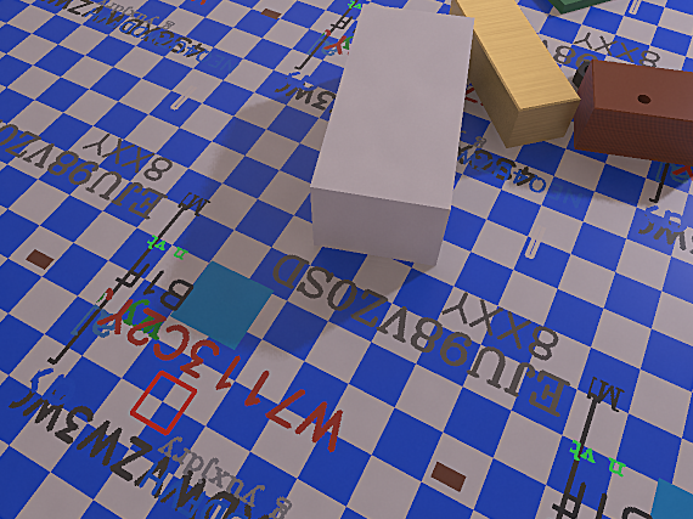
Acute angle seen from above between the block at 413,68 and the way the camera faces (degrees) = 10 deg
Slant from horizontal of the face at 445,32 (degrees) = 0 deg
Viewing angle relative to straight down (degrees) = 31 deg
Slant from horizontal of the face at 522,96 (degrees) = 1 deg
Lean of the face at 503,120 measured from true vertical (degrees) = 0 deg
